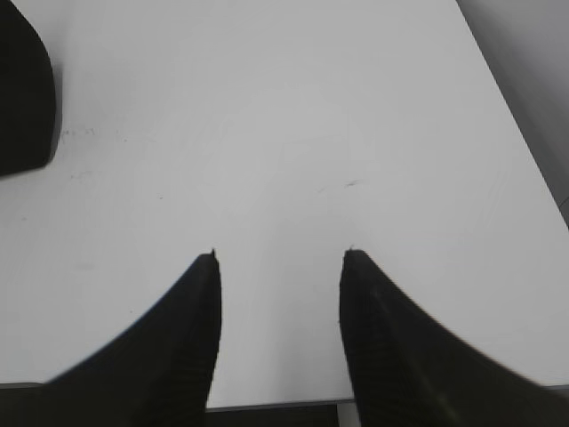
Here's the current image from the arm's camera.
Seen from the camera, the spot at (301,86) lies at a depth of 45.7 cm.
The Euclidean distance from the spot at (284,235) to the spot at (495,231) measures 17.3 cm.
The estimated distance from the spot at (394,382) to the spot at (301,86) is 41.0 cm.
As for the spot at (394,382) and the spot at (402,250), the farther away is the spot at (402,250).
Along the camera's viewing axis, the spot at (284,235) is 36.5 cm out.
